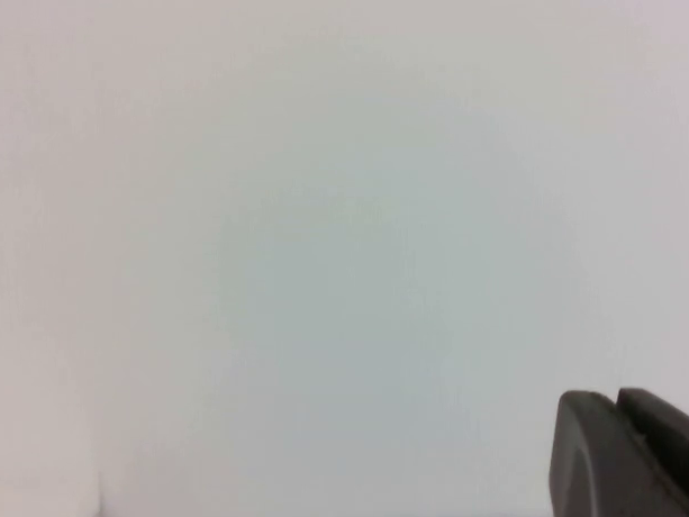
Depth of pixel [200, 132] from the viewer in m? Tell me briefly.
Answer:
I'd estimate 0.339 metres.
what depth is pixel [606, 498] at
Report lengths in m. Tell me briefly.
Answer:
Estimated at 0.080 metres.
please estimate depth for pixel [7, 166]
Report lengths in m. Tell me briefly.
Answer:
Looks like 0.340 metres.
Please report the distance between the lens and pixel [151, 16]. Report lengths in m. Tell me briefly.
Answer:
It's 0.331 metres away.
how far is it pixel [174, 182] to pixel [7, 166]
Report lengths in m. Tell me briefly.
Answer:
Around 0.081 metres, point to point.
How far away does pixel [169, 164] sit from the point where this was shot in m? Tell me briefly.
Answer:
0.342 metres or so.
What is the distance between the camera and pixel [174, 182] in m? Tell me briefly.
Answer:
Approximately 0.343 metres.
Next, the distance between pixel [75, 80] and pixel [169, 164]. Report lengths in m. Tell me briefly.
Answer:
About 0.058 metres.
